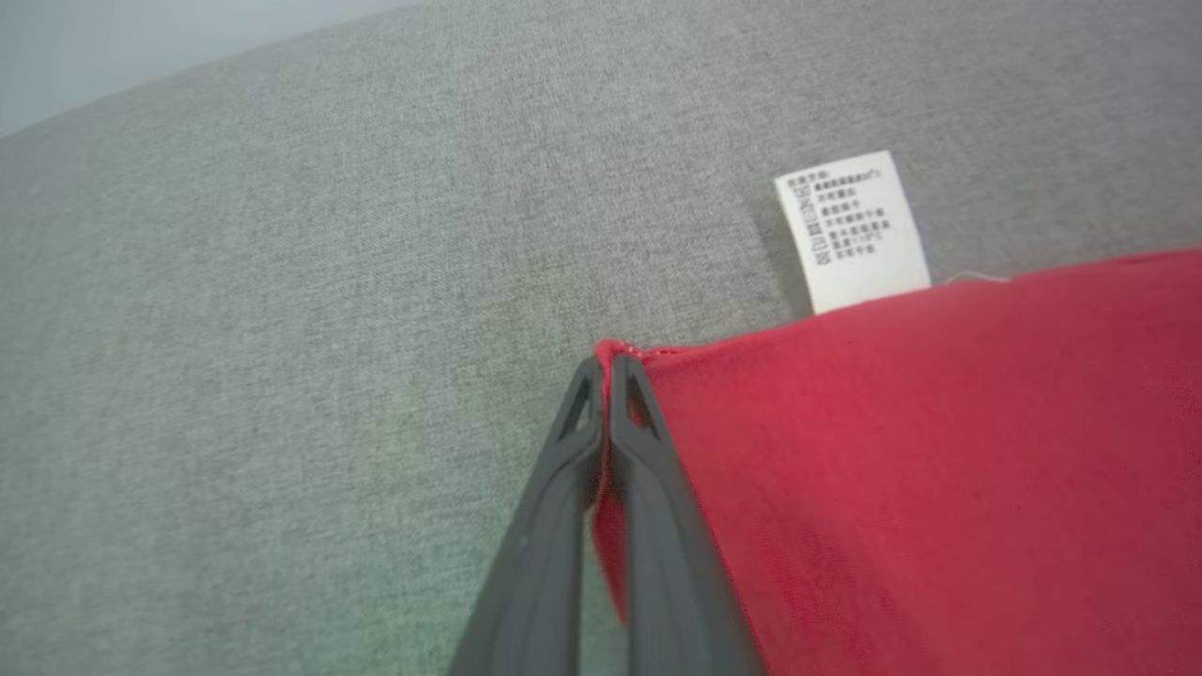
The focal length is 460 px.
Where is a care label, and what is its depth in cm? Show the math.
Pixel: (854, 230)
Endpoints: (796, 247), (911, 214)
Size in the image = √((911 − 796)² + (247 − 214)²) = 120 px
Real size ≈ 2.9 cm
Depth = focal length × real size ÷ size in the image = 460 × 2.9 ÷ 120 = 11.1 cm
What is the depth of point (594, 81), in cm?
13.4
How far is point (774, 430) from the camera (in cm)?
9.8
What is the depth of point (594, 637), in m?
0.09
